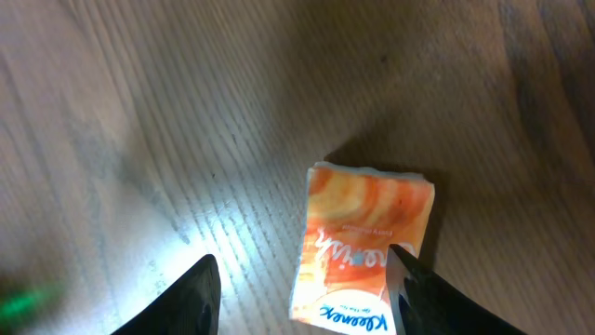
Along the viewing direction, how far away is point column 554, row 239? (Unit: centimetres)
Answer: 14.0 centimetres
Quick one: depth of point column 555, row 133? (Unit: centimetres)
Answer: 13.7 centimetres
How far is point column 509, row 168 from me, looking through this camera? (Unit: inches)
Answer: 5.6 inches
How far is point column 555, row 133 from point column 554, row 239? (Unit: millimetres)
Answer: 49 millimetres
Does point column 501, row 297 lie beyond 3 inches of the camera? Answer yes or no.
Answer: yes
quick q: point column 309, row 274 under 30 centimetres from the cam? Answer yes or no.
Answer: yes
